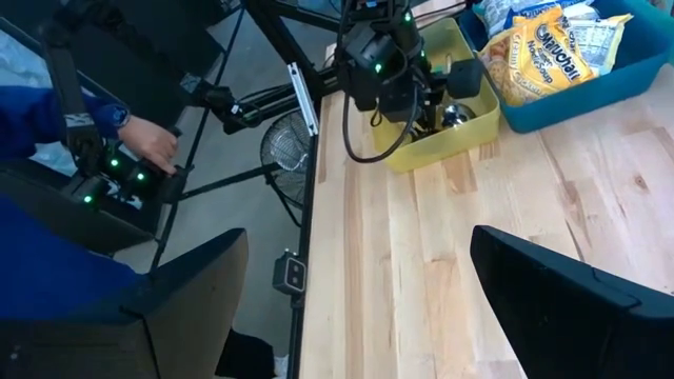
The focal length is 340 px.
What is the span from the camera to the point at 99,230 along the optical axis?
7.153 feet

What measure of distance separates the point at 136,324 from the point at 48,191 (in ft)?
7.678

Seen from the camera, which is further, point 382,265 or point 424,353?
point 382,265

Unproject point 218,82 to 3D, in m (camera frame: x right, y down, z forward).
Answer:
(-1.073, -0.958, 3.147)

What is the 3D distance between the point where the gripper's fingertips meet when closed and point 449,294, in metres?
0.363

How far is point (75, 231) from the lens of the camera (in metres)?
2.156

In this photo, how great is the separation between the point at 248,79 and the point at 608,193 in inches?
113.40

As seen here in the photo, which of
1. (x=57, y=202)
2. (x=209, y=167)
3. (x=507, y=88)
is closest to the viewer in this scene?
(x=507, y=88)

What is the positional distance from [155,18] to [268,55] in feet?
3.435

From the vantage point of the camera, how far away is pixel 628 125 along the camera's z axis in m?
0.428

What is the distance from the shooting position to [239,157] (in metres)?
2.390

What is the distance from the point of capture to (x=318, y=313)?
499 mm

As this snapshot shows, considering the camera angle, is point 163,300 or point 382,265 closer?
point 163,300

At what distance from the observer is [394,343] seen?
1.401 feet

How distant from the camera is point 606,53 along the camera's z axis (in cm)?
42.7

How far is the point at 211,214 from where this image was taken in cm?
218.9

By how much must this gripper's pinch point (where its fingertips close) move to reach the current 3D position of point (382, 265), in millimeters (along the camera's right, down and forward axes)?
(57, 95, 381)

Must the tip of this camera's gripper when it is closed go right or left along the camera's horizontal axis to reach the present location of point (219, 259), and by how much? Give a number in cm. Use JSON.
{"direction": "left", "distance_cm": 3.9}

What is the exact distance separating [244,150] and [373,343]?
2.129 m

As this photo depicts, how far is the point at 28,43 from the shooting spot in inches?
84.04

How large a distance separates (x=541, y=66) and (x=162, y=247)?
7.678 ft

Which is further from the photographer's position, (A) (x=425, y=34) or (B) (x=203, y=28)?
(B) (x=203, y=28)

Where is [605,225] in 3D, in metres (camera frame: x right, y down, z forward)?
(0.305, 0.044, 0.384)

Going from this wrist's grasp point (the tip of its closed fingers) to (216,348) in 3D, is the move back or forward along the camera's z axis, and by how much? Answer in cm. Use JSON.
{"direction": "back", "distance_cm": 2.4}

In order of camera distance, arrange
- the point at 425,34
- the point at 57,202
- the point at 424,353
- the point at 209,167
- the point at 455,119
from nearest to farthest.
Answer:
the point at 424,353
the point at 455,119
the point at 425,34
the point at 57,202
the point at 209,167

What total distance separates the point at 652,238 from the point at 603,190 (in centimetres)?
7.0

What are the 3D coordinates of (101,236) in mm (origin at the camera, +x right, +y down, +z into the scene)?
(-1544, 329, 2247)
